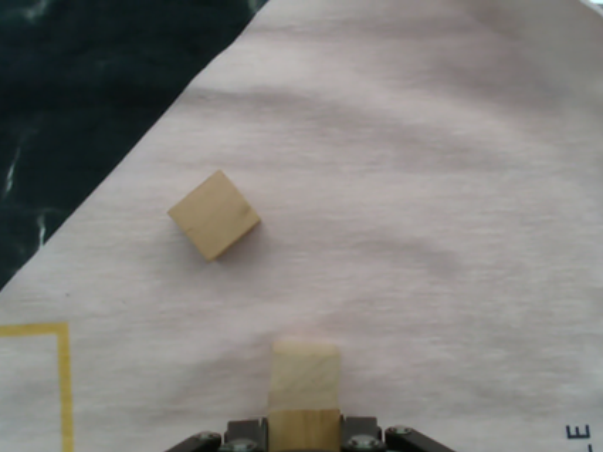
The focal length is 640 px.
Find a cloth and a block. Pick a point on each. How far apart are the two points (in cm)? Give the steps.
Cloth: at (420, 128), depth ≈ 31.3 cm
Block: at (216, 218), depth ≈ 28.1 cm
Difference in the image plane ≈ 10.5 cm
Depth difference = 31.3 - 28.1 = 3.2 cm
Straight-line distance = sqrt(difference in the image plane^2 + depth difference^2) = sqrt(10.5^2 + 3.2^2) = 11.0 cm
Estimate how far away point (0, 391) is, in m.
0.304
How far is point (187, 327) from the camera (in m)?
0.308
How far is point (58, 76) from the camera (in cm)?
30.5
